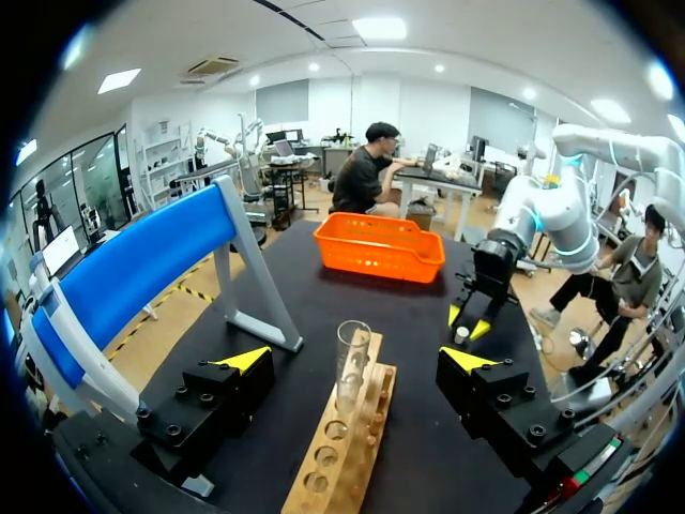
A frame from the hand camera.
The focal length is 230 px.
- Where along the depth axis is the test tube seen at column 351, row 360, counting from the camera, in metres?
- 0.15m
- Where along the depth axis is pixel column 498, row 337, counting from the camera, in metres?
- 0.37m
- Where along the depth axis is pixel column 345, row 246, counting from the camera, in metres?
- 0.49m
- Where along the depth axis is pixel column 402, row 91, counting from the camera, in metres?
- 3.76m
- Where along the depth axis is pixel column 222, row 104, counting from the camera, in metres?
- 3.62m
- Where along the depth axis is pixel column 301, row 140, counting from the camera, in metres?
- 4.74m
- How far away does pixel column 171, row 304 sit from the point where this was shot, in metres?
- 1.41m
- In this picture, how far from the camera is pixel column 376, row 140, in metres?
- 1.49m
